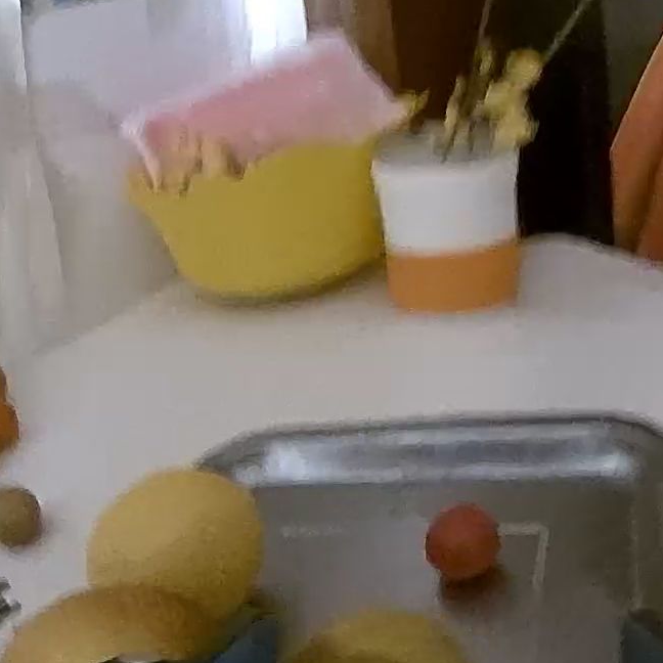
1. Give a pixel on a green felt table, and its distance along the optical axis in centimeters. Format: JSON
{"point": null, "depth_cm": null}
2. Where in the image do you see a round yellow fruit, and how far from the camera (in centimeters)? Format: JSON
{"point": [175, 544], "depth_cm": 22.1}
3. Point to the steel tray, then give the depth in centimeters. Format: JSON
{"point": [441, 444], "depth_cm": 31.0}
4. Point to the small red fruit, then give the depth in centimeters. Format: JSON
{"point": [463, 541], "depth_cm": 24.6}
